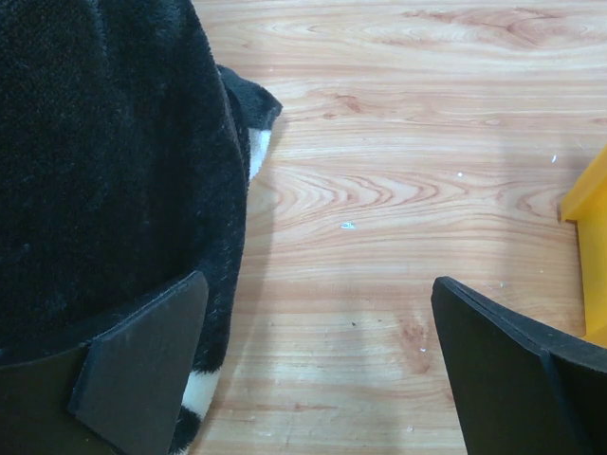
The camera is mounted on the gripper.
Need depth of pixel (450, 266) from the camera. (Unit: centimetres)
approximately 23.2 centimetres

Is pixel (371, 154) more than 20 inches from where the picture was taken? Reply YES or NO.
NO

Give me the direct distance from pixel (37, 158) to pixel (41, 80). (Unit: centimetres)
approximately 2.0 centimetres

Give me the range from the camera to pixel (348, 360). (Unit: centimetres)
approximately 21.0 centimetres

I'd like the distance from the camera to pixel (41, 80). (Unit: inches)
approximately 4.3 inches

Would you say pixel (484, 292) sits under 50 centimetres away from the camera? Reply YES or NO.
YES

